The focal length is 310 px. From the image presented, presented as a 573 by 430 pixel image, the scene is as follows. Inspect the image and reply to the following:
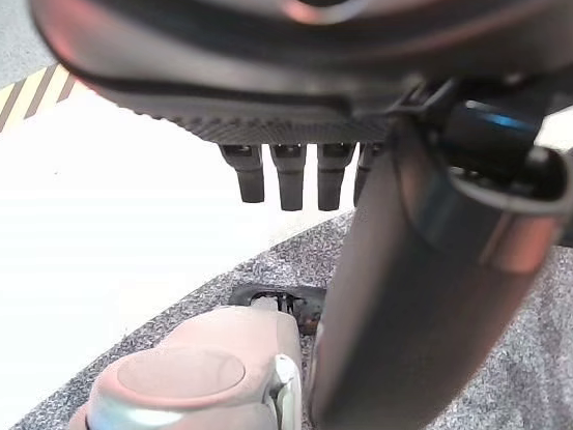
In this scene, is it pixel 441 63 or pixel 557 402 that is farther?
pixel 557 402

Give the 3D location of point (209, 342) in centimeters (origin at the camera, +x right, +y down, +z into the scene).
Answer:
(-5.2, 8.7, 22.1)

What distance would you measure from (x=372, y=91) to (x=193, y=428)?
0.494 ft

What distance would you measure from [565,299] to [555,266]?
5.3cm

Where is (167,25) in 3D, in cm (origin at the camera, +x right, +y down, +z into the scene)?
(-1.8, -2.9, 5.1)

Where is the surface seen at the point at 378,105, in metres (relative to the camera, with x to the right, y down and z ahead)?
(0.018, -0.022, 0.062)

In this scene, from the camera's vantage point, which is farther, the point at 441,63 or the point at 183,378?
the point at 183,378

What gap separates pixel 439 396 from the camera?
7.0cm

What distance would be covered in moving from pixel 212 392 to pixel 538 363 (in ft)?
1.698

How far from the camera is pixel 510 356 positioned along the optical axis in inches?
17.39

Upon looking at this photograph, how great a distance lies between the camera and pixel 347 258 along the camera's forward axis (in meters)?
0.076

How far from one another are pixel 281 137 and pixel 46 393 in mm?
559

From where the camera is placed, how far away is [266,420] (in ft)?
0.541

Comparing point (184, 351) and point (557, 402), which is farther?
point (557, 402)

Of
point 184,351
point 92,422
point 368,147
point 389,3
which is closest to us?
point 389,3

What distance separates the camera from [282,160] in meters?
0.145

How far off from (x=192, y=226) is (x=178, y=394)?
0.371 m

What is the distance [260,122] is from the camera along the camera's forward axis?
3.00 inches

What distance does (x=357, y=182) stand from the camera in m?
0.149

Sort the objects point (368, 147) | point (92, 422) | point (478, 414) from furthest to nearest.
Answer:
1. point (478, 414)
2. point (92, 422)
3. point (368, 147)

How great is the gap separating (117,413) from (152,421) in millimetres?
15

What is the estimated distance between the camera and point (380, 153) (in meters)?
0.066

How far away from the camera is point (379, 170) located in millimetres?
63
